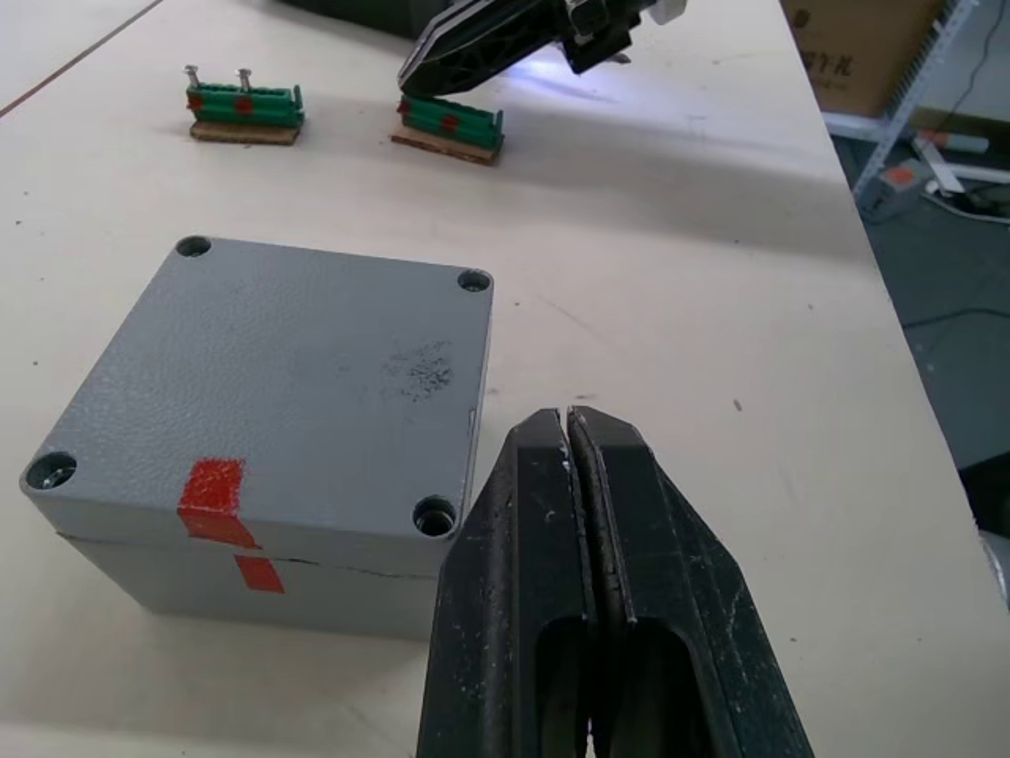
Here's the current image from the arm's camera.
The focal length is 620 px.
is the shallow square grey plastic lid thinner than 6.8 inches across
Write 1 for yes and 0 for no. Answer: 1
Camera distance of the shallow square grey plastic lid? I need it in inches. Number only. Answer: 5
